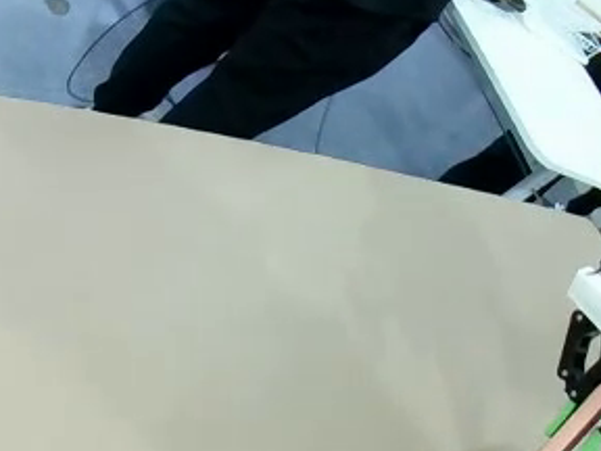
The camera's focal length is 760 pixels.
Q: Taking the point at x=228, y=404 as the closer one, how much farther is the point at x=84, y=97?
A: about 127.1cm
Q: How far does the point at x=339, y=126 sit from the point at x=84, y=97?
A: about 90.7cm
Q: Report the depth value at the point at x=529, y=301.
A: about 90.0cm
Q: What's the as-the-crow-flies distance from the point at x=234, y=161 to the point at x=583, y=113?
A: about 113.3cm
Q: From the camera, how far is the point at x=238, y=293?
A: about 59.3cm
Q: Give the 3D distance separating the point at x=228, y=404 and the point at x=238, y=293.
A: about 10.0cm
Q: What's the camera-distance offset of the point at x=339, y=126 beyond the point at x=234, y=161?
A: about 174.9cm
